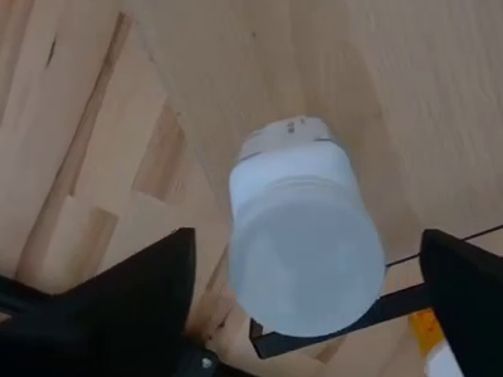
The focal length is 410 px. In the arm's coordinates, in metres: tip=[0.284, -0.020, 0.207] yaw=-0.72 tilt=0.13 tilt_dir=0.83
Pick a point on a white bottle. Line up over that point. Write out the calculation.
White bottle: pixel (306, 246)
Going straight down, the gripper lands at: (317, 252)
Gap right in the image ≈ -0.005 m
Gap up in the image ≈ 0.007 m
Image right, in the arm's axes = (cos(yaw), sin(yaw)) = (cos(-0.72), sin(-0.72)) = (0.752, -0.659)
Image up, in the arm's axes = (-sin(yaw), cos(yaw)) = (0.659, 0.752)
Move = gap right × image right + gap up × image up = -0.005 × (0.752, -0.659) + 0.007 × (0.659, 0.752) = (0.001, 0.009) m
Goal = tip + move = (0.284, -0.020) + (0.001, 0.009) = (0.285, -0.011) m
Distance to move = √(0.001² + 0.009²) = 0.009 m
Lined up to begin with (within 0.02 m)? 0.009 < 0.02, so yes
